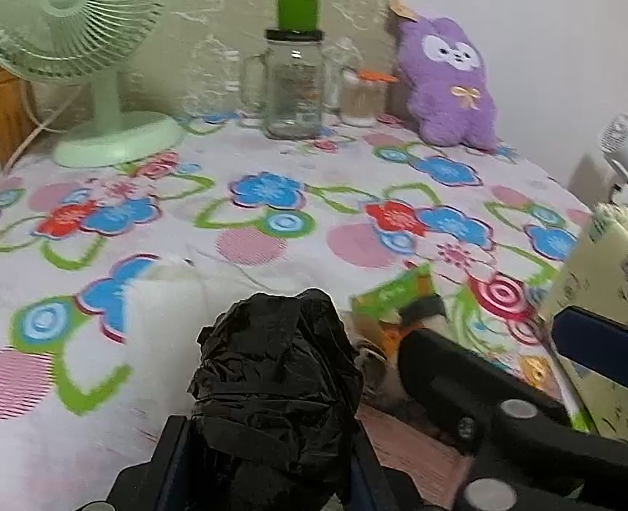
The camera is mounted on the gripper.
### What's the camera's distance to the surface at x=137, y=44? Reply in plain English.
Somewhere near 41.0 centimetres.

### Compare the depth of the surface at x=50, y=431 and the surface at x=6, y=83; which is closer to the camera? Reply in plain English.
the surface at x=50, y=431

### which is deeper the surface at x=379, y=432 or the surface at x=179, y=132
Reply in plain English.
The more distant is the surface at x=179, y=132.

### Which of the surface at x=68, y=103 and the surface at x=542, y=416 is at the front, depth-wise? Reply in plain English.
Closer: the surface at x=542, y=416

